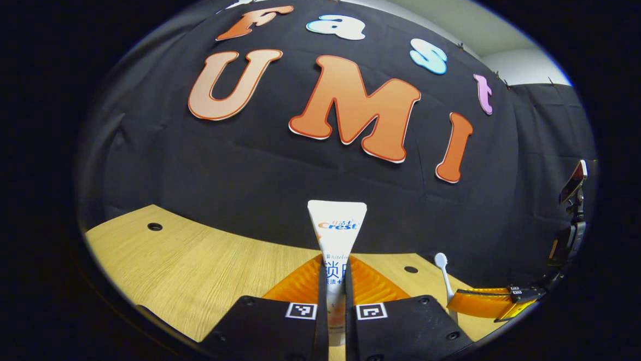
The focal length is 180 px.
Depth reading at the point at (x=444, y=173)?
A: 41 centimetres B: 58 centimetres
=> B
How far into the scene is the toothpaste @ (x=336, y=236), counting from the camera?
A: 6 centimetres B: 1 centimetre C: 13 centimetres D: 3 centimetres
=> C
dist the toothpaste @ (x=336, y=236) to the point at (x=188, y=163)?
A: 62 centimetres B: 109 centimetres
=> A
